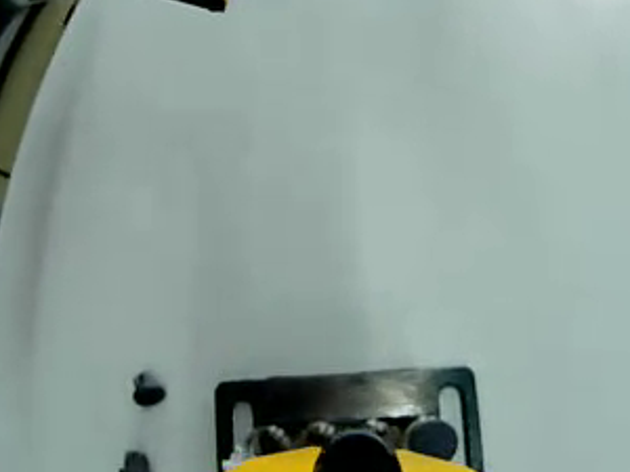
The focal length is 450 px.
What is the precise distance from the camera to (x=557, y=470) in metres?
0.192

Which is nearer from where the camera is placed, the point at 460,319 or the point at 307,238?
the point at 460,319

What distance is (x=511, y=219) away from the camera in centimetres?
25.1

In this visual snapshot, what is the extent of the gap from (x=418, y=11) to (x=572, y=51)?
134 millimetres

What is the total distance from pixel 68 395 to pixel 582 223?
1.113 ft

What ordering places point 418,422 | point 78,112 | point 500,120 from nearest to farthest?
point 418,422 → point 500,120 → point 78,112

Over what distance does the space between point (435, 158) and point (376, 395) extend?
6.18 inches

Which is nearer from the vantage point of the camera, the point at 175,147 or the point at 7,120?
the point at 175,147

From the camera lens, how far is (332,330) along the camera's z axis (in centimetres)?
23.6

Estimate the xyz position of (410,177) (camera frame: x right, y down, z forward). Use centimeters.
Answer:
(5.8, -3.6, 26.7)

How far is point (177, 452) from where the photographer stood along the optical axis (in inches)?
8.51

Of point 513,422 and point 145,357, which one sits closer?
point 513,422

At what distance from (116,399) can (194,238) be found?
0.357ft

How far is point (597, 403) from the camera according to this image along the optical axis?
20.3 cm

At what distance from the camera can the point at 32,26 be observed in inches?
59.02

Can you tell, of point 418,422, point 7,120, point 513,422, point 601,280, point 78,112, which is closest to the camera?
point 418,422

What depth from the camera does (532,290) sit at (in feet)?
0.764

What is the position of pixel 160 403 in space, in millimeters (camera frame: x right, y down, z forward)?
(-88, 94, 227)

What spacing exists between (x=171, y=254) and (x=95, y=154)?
0.365 ft

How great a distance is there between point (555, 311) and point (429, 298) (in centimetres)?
7.6

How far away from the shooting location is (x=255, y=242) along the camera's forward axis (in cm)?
25.9

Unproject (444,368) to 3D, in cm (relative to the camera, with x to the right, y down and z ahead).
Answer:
(6.7, 7.0, 22.0)

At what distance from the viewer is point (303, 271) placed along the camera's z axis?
250 millimetres
